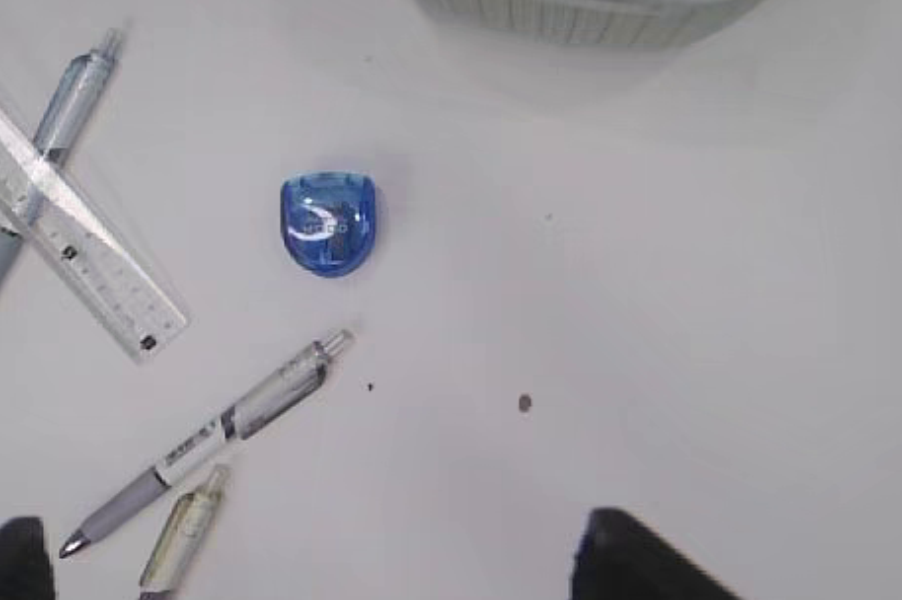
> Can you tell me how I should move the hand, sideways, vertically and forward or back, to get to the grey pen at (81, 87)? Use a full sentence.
The displacement from the fingertips to the grey pen at (81, 87) in the end-effector frame is 8.8 centimeters left, 0.1 centimeters up and 31.5 centimeters forward.
